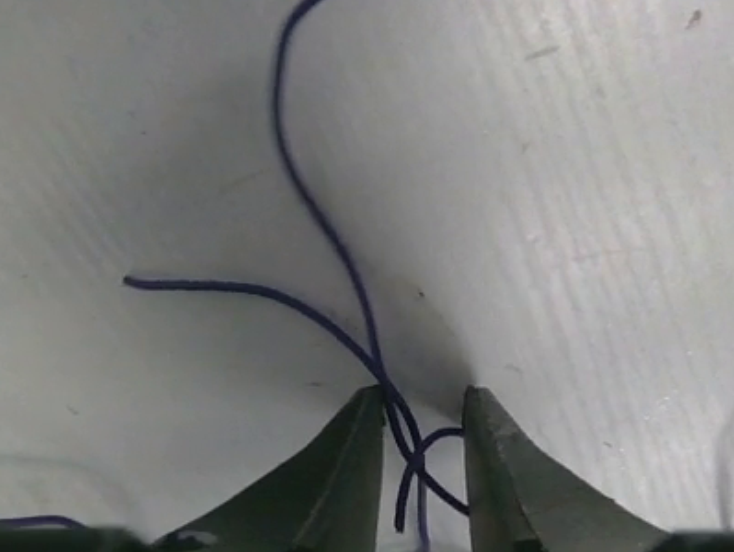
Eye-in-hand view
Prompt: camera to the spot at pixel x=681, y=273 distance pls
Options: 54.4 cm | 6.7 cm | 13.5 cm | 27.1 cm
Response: 13.5 cm

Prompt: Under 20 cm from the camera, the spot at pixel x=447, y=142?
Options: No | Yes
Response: Yes

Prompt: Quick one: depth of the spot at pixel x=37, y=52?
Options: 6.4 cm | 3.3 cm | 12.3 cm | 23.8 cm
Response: 12.3 cm

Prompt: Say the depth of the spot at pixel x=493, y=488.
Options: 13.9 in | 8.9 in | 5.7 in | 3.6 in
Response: 3.6 in

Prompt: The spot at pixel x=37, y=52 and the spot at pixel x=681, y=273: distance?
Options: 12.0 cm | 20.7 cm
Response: 12.0 cm

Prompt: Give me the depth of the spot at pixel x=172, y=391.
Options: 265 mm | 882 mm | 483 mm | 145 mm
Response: 145 mm

